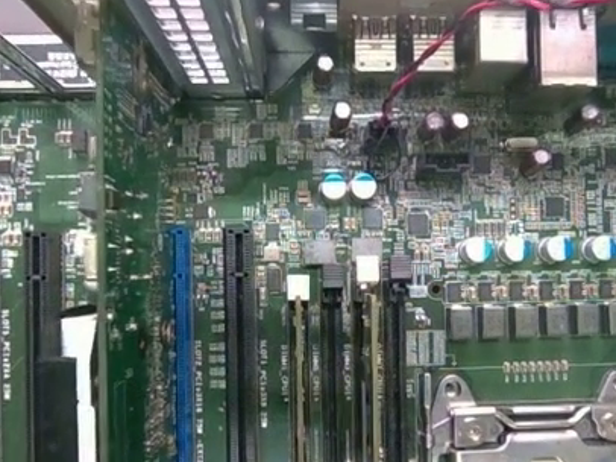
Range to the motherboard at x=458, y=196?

7.7in.

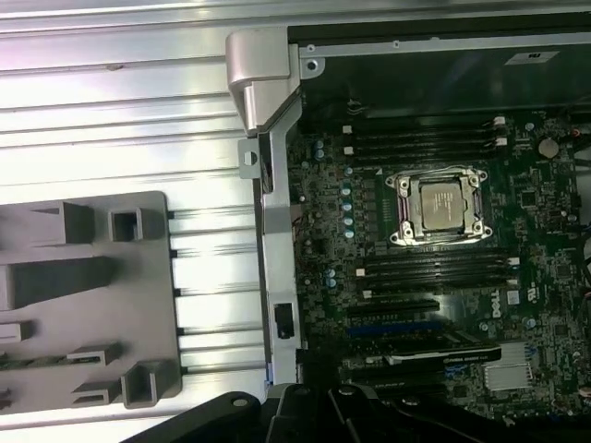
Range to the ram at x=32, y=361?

13.9in.

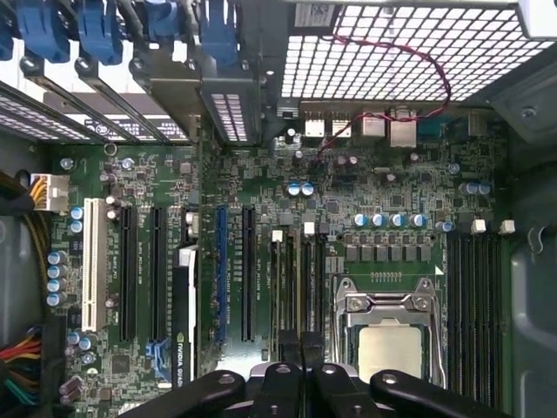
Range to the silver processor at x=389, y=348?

9.1in.

